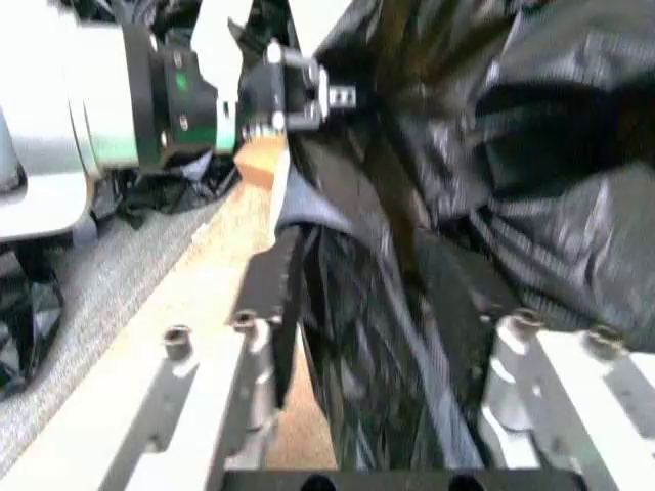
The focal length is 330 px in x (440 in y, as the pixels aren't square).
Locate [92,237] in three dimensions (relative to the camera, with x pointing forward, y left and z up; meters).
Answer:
(0.845, 0.594, 0.015)

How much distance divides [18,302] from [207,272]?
413mm

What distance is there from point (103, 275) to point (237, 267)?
0.367 m

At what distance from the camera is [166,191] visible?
81.8 cm

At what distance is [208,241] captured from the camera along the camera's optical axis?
2.488 ft

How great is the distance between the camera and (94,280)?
31.48 inches

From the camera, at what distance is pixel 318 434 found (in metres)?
0.495

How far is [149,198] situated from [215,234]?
0.204m

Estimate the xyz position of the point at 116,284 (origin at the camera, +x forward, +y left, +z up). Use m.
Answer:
(0.773, 0.488, -0.070)

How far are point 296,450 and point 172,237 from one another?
1.651ft

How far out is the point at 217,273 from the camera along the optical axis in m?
0.708

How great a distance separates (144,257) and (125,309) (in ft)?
0.340

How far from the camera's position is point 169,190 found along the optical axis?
81.8 centimetres

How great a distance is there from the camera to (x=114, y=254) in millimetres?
824

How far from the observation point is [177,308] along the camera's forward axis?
2.278 ft

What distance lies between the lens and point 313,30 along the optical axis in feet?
2.469

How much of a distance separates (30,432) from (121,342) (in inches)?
8.19

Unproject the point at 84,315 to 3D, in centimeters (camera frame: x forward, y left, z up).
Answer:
(75.9, 55.4, -12.2)
